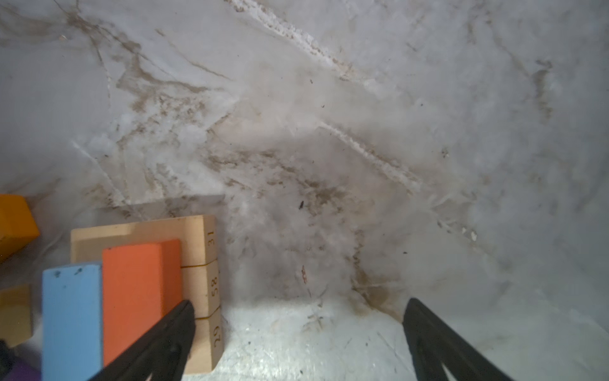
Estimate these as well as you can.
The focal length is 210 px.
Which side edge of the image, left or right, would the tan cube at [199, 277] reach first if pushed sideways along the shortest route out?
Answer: Left
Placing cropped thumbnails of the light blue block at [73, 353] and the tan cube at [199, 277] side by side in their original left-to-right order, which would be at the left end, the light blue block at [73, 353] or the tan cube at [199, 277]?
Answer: The light blue block
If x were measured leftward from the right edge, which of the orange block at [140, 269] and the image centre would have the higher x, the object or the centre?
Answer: The object
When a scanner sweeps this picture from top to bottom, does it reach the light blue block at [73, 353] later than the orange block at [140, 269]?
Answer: Yes
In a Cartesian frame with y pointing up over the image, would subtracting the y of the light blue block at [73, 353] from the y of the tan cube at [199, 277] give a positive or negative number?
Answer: Positive
